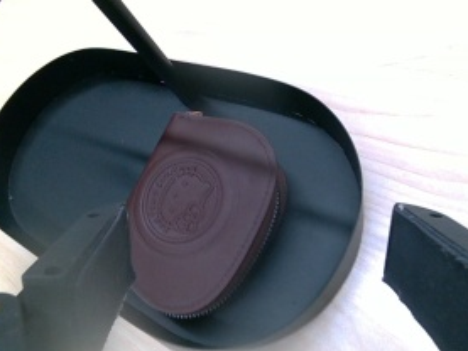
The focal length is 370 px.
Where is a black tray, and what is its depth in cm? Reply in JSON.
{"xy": [75, 130], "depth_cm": 30.0}
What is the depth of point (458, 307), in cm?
7.3
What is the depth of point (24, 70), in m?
0.371
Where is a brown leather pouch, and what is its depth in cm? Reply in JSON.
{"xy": [206, 198], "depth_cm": 19.3}
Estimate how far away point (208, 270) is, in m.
0.180
